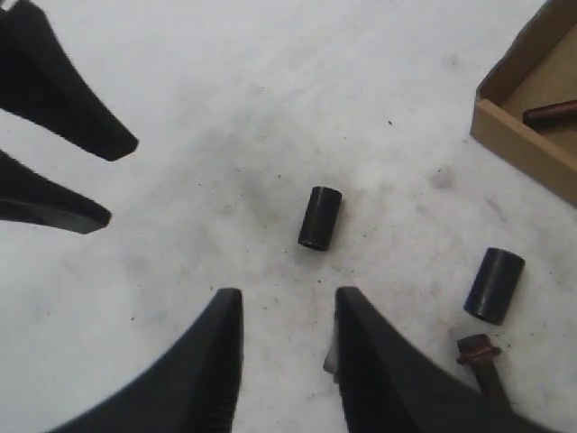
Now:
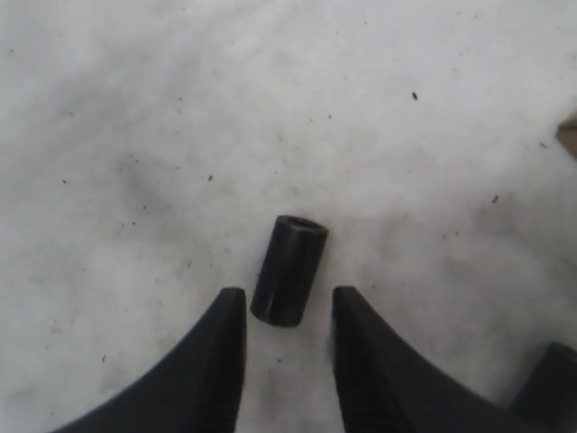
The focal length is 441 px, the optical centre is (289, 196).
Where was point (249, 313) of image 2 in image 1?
[300, 251]
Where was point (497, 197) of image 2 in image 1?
[441, 169]
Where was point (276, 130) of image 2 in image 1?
[315, 147]
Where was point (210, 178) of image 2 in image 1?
[279, 176]
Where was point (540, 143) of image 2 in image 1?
[462, 140]
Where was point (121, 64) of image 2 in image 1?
[234, 123]
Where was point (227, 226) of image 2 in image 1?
[288, 201]
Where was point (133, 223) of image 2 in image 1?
[235, 204]
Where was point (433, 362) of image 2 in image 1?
[416, 273]
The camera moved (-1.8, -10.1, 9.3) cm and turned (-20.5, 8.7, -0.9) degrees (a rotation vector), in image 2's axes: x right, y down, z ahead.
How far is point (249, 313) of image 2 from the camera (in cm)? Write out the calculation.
In image 1: (300, 251)
Lens distortion: small
Corrected for the turn = (300, 251) rotated by (20.5, -8.7, 0.9) degrees = (232, 90)
Shift in y = 90 − 313 = -223 px
Pixels from centre = 90 − 196 = -106 px
Depth = (focal length × move down − pixels from centre × move ahead) / shift = (441 × (-10.1) − (-106) × 9.3) / (-223) = (-4454.1 − (-985.8)) / (-223) = -3468.3 / (-223) = 15.6 cm
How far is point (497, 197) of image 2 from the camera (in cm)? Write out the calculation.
In image 1: (441, 169)
Lens distortion: small
Corrected for the turn = (441, 169) rotated by (20.5, -8.7, 0.9) degrees = (380, 6)
Shift in y = 6 − 197 = -191 px
Pixels from centre = 6 − 196 = -190 px
Depth = (focal length × move down − pixels from centre × move ahead) / shift = (441 × (-10.1) − (-190) × 9.3) / (-191) = (-4454.1 − (-1767)) / (-191) = -2687.1 / (-191) = 14.1 cm
